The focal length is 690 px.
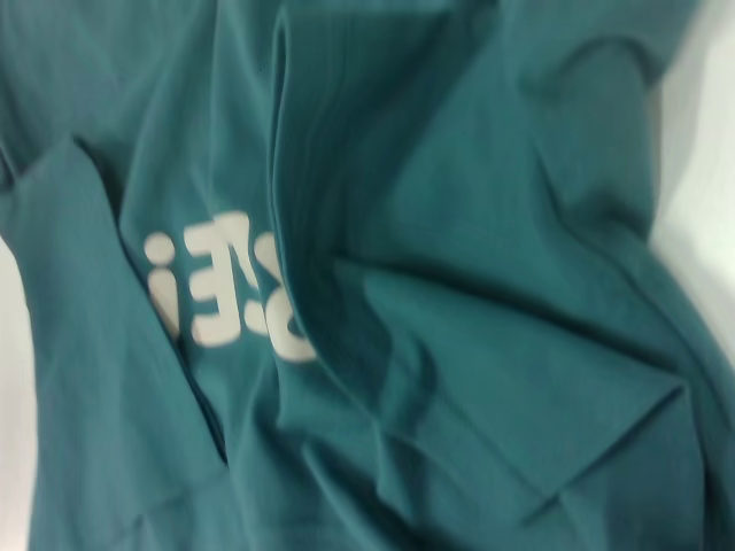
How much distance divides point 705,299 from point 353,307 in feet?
0.349

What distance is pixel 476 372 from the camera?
219 mm

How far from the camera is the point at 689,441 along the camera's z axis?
18.8 centimetres

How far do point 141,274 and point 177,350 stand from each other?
1.67 inches

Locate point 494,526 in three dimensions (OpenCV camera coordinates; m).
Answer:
(0.039, 0.080, 0.226)

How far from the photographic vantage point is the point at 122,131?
35.4cm

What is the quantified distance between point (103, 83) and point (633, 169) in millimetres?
285

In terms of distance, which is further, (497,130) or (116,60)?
(116,60)

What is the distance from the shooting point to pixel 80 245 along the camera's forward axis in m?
0.363

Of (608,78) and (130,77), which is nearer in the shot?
(608,78)

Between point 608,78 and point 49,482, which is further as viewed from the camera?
point 49,482

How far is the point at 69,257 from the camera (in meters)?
0.371

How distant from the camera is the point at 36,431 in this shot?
1.349 feet

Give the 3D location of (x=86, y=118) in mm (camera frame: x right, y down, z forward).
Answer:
(-154, -86, 377)

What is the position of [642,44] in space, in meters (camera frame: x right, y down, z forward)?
(0.072, -0.063, 0.190)

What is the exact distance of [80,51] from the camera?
15.00 inches

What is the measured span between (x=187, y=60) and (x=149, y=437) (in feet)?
0.586

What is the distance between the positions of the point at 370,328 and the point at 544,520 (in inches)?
3.17

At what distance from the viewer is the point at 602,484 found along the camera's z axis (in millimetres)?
205

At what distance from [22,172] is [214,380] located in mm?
186

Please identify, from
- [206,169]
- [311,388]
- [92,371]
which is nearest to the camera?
[311,388]

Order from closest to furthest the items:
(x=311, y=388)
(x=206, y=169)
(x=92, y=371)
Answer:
(x=311, y=388), (x=206, y=169), (x=92, y=371)

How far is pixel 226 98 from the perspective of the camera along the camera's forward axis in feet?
0.972
